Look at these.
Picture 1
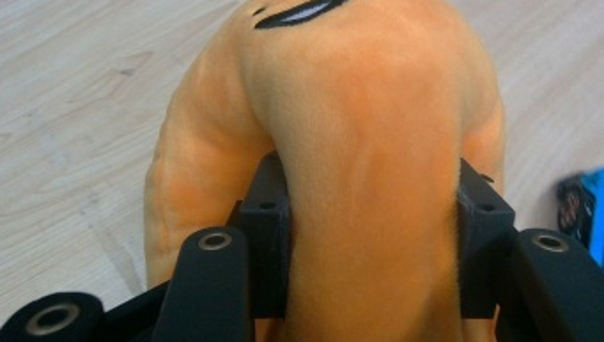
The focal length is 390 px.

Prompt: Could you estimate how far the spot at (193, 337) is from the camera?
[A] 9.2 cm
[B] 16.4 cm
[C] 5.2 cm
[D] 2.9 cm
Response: [C] 5.2 cm

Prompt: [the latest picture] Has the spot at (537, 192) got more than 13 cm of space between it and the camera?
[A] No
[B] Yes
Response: [B] Yes

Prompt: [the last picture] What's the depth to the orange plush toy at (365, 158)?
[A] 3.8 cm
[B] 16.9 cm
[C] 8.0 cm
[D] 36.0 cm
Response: [C] 8.0 cm

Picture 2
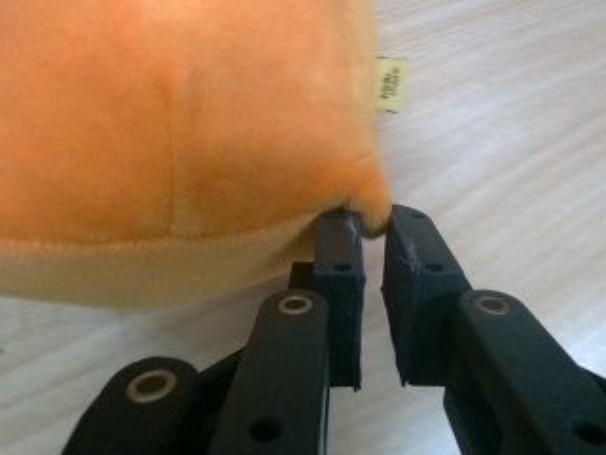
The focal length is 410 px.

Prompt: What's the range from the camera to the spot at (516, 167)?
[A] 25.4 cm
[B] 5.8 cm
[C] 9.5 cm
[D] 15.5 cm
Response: [D] 15.5 cm

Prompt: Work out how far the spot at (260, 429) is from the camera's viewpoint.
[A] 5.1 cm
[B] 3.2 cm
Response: [A] 5.1 cm

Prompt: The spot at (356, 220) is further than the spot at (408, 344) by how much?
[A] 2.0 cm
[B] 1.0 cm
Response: [A] 2.0 cm

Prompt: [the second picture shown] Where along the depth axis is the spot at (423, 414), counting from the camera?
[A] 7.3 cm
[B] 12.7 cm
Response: [B] 12.7 cm

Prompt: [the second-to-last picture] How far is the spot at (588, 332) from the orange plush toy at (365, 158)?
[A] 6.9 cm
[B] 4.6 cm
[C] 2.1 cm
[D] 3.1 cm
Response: [B] 4.6 cm

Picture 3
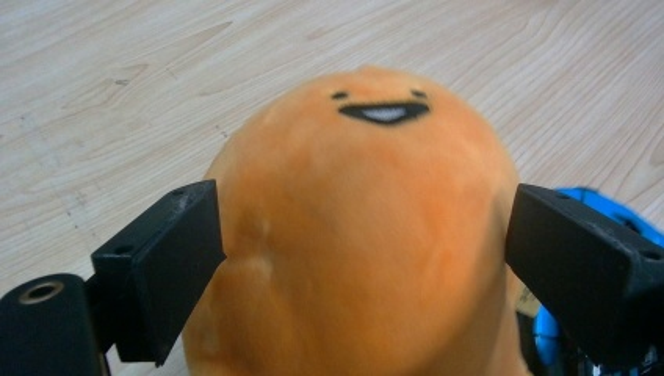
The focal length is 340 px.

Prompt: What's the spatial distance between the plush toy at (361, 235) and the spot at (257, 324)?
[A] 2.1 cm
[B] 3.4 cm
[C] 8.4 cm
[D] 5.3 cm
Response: [B] 3.4 cm

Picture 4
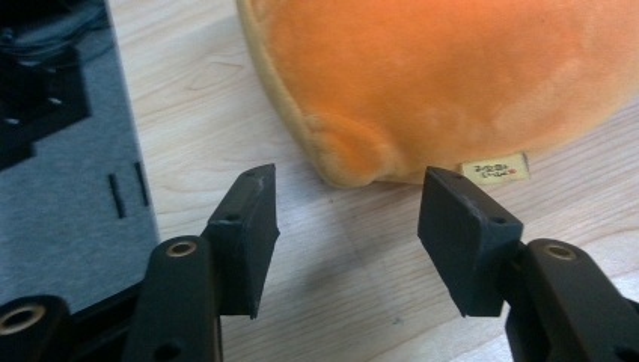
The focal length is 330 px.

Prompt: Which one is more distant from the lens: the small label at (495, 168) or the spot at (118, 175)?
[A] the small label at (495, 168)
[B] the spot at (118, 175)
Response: [B] the spot at (118, 175)

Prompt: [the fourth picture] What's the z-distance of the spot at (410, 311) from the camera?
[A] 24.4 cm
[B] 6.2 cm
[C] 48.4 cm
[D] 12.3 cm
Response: [D] 12.3 cm

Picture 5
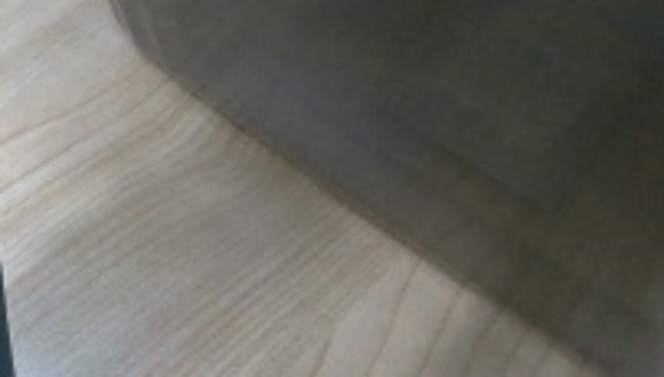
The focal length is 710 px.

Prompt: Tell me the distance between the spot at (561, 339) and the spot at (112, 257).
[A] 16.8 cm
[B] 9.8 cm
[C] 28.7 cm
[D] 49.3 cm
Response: [B] 9.8 cm

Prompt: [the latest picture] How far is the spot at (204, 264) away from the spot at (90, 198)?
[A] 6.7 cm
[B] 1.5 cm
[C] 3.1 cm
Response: [C] 3.1 cm

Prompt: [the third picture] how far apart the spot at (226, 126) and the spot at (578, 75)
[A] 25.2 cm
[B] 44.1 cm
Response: [A] 25.2 cm

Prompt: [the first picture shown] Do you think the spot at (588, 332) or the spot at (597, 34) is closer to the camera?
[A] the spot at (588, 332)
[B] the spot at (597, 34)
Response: [A] the spot at (588, 332)

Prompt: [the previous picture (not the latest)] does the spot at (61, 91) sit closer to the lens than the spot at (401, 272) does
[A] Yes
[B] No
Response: [B] No

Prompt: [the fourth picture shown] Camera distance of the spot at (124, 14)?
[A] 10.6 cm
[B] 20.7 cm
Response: [B] 20.7 cm

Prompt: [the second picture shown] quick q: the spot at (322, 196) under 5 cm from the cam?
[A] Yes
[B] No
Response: [B] No

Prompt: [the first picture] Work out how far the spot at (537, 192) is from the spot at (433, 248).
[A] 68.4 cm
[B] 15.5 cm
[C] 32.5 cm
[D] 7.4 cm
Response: [B] 15.5 cm

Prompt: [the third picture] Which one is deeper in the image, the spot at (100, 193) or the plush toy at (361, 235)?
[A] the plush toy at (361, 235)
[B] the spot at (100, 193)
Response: [B] the spot at (100, 193)

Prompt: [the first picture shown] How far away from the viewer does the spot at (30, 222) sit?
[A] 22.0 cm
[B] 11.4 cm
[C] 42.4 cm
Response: [A] 22.0 cm

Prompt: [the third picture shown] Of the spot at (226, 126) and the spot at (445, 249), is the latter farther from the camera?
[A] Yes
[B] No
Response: [B] No

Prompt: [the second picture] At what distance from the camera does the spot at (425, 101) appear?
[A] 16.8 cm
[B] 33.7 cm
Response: [A] 16.8 cm

